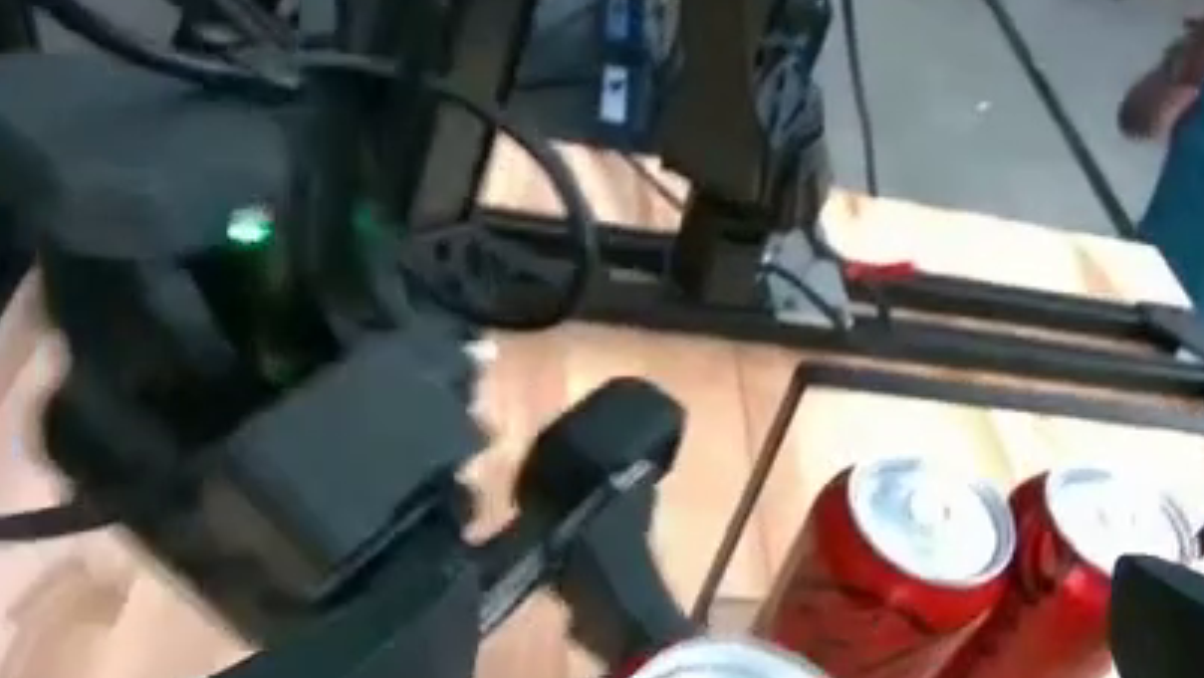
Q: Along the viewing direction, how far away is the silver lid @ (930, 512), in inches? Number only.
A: 11.6
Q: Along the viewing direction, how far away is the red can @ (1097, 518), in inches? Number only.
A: 12.4
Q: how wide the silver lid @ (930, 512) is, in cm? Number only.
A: 5.1
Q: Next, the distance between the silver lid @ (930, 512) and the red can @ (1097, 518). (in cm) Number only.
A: 6.3
